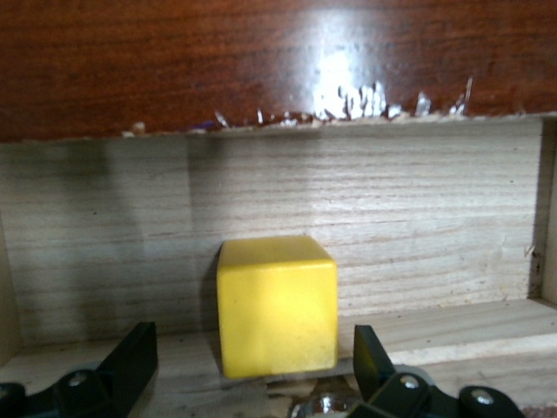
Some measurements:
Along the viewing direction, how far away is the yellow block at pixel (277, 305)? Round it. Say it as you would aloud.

fourteen centimetres

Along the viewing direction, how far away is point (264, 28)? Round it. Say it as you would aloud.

nine centimetres

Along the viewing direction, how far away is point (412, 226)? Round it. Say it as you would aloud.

nineteen centimetres

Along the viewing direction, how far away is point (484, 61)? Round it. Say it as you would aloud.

ten centimetres

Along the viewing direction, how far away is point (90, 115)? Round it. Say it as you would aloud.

eight centimetres

